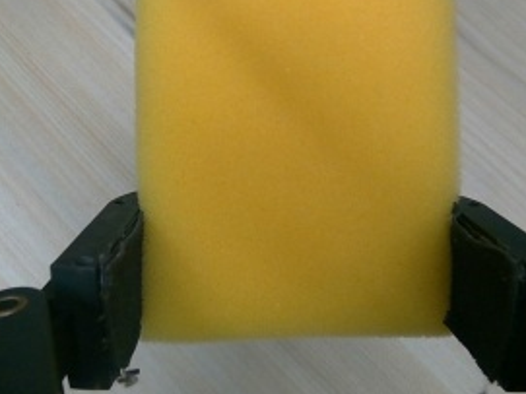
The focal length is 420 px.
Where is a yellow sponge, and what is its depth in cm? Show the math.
Location: (297, 70)
Opposite edges: (138, 150), (457, 150)
Size in the image = 457 - 138 = 319 px
Physical size: about 6.8 cm
Distance = focal length * physical size / size in the image = 420 * 6.8 / 319 = 9.0 cm
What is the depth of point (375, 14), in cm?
8.9
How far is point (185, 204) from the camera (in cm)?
8.9
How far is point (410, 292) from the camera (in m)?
0.09
